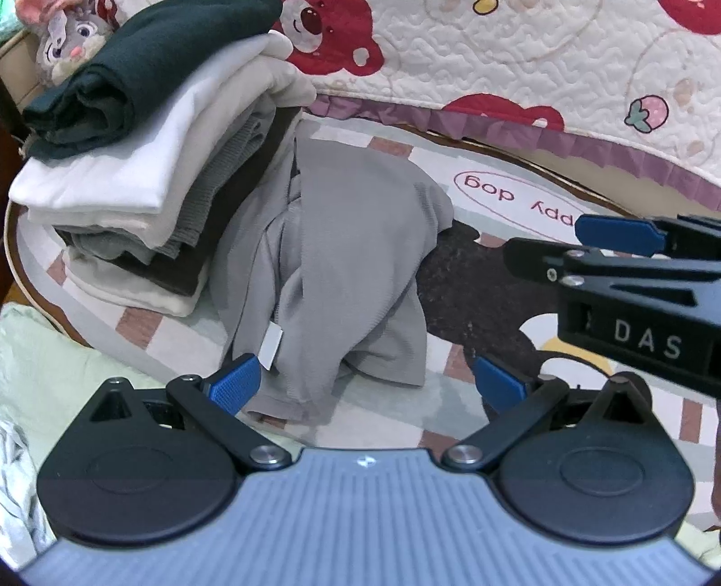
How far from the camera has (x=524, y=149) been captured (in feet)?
1.510

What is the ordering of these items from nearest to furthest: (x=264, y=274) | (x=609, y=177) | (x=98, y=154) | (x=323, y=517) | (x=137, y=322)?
(x=323, y=517) < (x=98, y=154) < (x=264, y=274) < (x=137, y=322) < (x=609, y=177)

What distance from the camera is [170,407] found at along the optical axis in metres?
0.082

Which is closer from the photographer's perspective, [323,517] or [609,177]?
[323,517]

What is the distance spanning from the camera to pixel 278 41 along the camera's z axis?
1.016 ft

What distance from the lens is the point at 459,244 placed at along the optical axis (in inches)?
15.50

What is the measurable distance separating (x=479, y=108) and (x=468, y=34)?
121 mm

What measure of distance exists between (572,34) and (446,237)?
0.329 meters

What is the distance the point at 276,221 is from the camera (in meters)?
0.303

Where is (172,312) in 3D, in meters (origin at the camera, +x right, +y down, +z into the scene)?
(-0.220, 0.038, 0.341)

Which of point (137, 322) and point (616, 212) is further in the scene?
point (616, 212)

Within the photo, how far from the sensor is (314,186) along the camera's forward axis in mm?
313

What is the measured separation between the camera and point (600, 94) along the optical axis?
1.039 ft

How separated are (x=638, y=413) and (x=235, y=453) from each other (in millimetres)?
102

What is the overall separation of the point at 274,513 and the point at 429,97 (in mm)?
548

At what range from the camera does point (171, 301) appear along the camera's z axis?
335 mm

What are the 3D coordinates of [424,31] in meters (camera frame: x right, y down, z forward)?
(0.087, -0.361, 0.389)

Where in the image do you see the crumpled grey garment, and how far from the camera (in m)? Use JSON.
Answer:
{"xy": [343, 270], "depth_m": 0.281}
